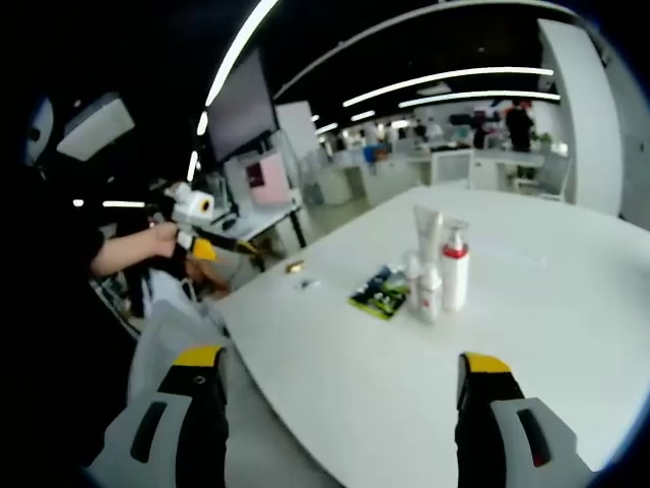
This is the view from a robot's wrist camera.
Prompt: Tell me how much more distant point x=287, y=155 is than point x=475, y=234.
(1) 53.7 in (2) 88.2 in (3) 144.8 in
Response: 3

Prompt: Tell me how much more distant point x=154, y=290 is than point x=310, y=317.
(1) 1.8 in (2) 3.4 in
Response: 2

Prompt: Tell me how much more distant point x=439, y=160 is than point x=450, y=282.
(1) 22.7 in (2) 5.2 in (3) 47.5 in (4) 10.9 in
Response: 3

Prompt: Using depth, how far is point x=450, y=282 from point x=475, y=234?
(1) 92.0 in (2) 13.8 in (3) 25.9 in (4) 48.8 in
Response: 2

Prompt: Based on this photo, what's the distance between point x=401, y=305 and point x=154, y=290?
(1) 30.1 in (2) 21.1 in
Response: 1

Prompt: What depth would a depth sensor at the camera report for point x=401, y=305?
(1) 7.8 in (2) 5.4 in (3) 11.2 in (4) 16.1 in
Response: 4

